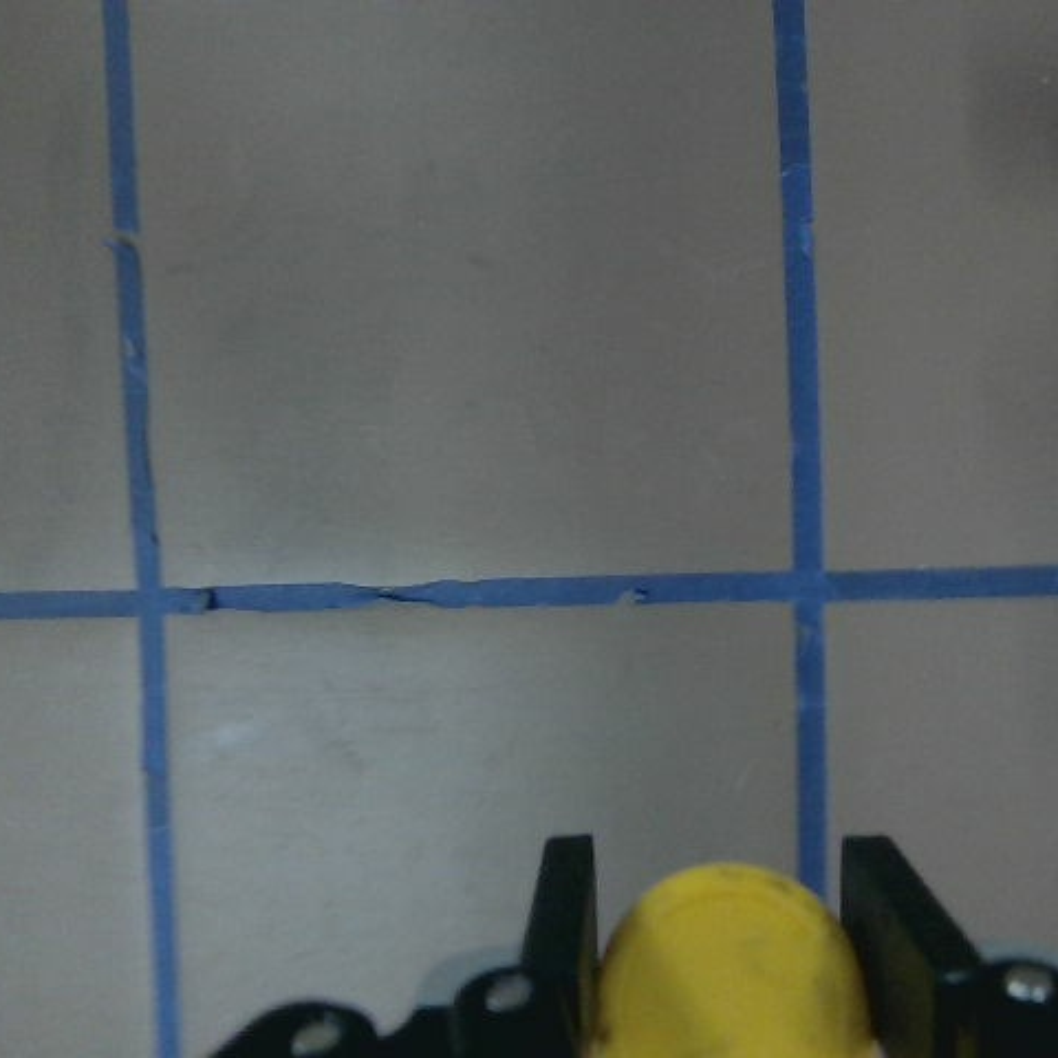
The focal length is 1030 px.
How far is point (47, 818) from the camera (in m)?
0.39
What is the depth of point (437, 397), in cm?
35.7
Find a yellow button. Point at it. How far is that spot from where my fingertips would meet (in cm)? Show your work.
Where the fingertips would meet: at (721, 898), depth ≈ 16.0 cm
Yellow button: at (726, 964), depth ≈ 13.9 cm
Forward = object depth - fingertip depth = 13.9 - 16.0 = -2.1 cm
Right of the fingertips ≈ -0.1 cm
Down from the fingertips ≈ 0.1 cm
Straight-line distance = √(forward² + right² + down²) = √((-2.1)² + (-0.1)² + 0.1²) = 2.1 cm
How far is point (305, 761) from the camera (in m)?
0.37
